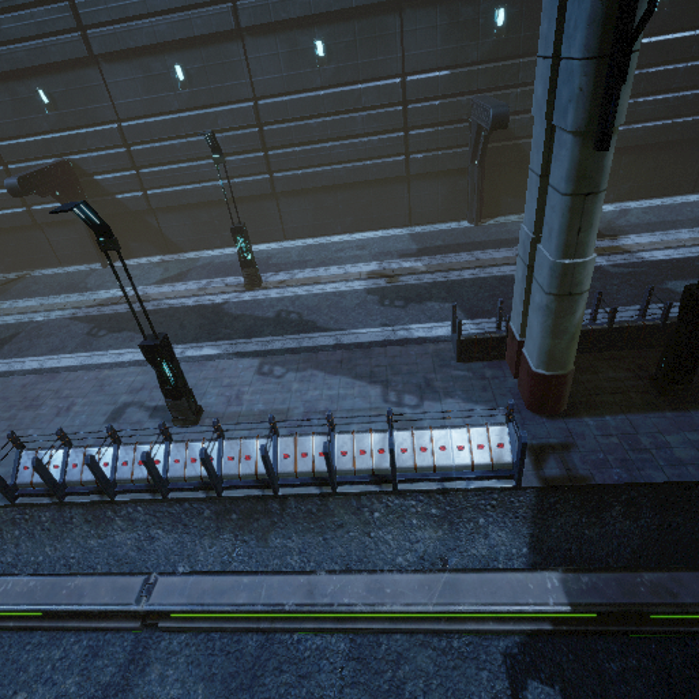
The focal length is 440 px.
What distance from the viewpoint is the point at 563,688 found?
659 centimetres

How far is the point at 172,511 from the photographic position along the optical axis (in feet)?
29.7

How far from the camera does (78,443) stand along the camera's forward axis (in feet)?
35.4

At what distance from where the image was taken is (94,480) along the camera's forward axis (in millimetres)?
9261

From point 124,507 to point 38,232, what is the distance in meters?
18.7

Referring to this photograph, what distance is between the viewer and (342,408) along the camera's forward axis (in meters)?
10.7

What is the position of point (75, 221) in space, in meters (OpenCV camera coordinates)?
(-13.41, -6.24, 20.98)

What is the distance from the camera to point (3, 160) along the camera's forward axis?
19.4 m

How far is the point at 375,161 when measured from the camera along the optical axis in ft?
61.7

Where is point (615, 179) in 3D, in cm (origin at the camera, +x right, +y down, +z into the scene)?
(1133, -726, 1909)

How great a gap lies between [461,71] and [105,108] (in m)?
14.6

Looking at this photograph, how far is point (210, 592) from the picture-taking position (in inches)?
301

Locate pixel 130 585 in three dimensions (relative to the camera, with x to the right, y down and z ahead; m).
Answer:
(-4.08, 4.38, 7.92)

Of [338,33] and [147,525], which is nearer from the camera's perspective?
[147,525]

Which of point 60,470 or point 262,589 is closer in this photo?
point 262,589

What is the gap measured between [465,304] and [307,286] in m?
5.99

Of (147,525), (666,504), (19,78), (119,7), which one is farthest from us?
(19,78)

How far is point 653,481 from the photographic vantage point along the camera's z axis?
807 cm

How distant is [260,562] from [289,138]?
16381mm

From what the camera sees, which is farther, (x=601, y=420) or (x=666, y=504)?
(x=601, y=420)

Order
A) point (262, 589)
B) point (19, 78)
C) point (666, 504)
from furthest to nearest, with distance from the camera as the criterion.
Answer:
point (19, 78), point (666, 504), point (262, 589)

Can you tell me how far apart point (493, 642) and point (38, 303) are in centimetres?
2087

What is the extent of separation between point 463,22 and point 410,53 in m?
2.07
